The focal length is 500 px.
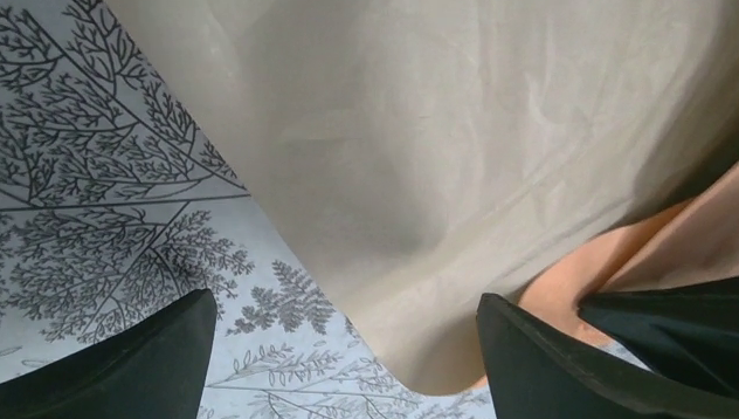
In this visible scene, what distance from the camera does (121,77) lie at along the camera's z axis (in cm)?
10.9

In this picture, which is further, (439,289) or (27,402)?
(439,289)

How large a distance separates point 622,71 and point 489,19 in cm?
6.6

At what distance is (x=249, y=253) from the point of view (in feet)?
0.50

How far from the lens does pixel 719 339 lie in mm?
240

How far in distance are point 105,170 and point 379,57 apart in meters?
0.07

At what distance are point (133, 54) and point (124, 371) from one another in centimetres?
6.6

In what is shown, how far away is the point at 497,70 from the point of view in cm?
15.3

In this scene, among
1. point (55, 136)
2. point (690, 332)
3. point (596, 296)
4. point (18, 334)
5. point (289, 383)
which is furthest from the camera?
point (596, 296)

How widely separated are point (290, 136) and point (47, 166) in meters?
0.06

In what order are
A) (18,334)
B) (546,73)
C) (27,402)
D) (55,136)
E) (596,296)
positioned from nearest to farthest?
(27,402)
(55,136)
(18,334)
(546,73)
(596,296)

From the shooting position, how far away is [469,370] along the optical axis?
24.4 centimetres

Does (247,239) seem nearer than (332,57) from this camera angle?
No

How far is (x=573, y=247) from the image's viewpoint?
23.8 centimetres

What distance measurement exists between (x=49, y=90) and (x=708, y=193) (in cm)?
27.4

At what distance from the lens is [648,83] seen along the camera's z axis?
0.613ft

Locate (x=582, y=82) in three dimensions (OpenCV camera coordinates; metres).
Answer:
(0.071, -0.042, 0.173)

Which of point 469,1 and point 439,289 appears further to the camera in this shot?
point 439,289

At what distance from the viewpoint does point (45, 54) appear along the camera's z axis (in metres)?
0.10

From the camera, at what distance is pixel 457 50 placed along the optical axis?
0.14m

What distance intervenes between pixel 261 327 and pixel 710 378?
228 mm

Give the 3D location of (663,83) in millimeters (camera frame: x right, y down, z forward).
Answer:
(108, -46, 189)

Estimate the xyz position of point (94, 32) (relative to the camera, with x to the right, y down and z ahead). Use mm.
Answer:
(-56, -36, 102)
